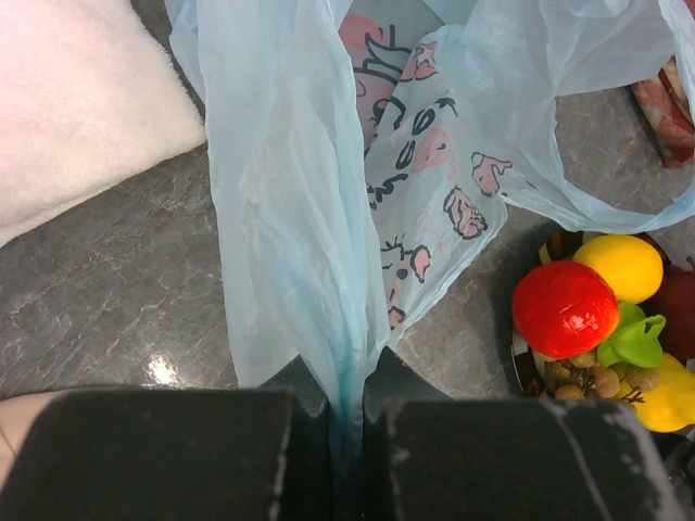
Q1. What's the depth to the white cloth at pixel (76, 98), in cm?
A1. Its depth is about 26.6 cm.

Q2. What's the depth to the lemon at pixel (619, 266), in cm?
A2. Its depth is about 36.4 cm.

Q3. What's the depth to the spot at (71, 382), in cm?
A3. Its depth is about 29.5 cm.

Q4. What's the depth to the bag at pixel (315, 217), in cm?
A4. Its depth is about 10.9 cm.

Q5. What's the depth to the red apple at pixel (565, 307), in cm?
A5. Its depth is about 32.1 cm.

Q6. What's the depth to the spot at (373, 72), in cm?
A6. Its depth is about 38.2 cm.

